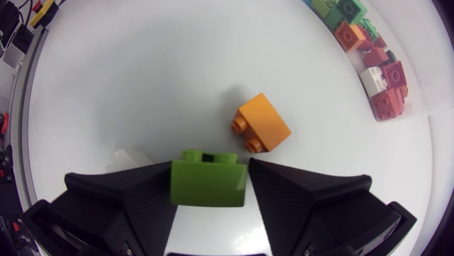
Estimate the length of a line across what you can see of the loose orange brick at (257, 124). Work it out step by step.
Real size ≈ 3.1 cm
Edge pixels: (242, 104), (275, 147)
Size in pixels = √((275 − 242)² + (147 − 104)²) = 54 px
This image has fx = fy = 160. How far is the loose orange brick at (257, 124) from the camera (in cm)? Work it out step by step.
Depth = focal length × real size / size in pixels = 160 × 3.1 / 54 = 9.2 cm
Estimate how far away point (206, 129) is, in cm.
12.1
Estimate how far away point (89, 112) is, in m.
0.120
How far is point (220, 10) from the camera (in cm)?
15.2
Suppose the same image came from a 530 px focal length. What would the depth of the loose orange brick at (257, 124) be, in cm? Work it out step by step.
Depth = focal length × real size / size in pixels = 530 × 3.1 / 54 = 30.4 cm
